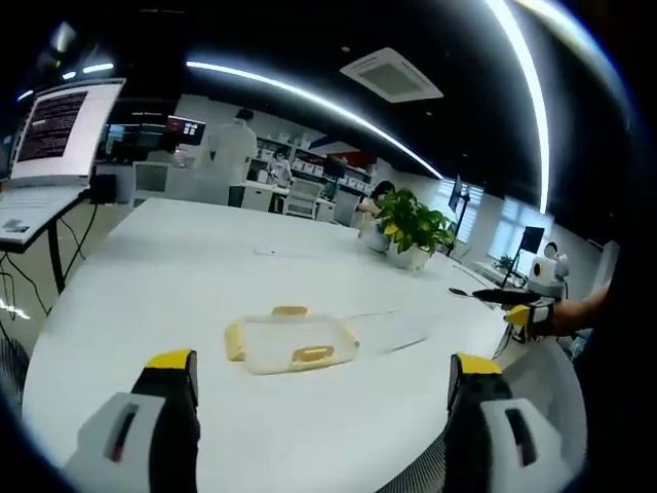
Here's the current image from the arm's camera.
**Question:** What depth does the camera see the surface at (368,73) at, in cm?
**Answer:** 190 centimetres, roughly.

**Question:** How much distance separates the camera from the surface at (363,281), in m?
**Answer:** 0.63 metres.

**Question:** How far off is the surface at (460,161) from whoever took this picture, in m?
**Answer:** I'd estimate 3.88 metres.

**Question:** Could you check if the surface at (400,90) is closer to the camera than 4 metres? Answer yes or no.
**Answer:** Yes.

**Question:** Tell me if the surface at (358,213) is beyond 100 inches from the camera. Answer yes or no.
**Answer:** No.

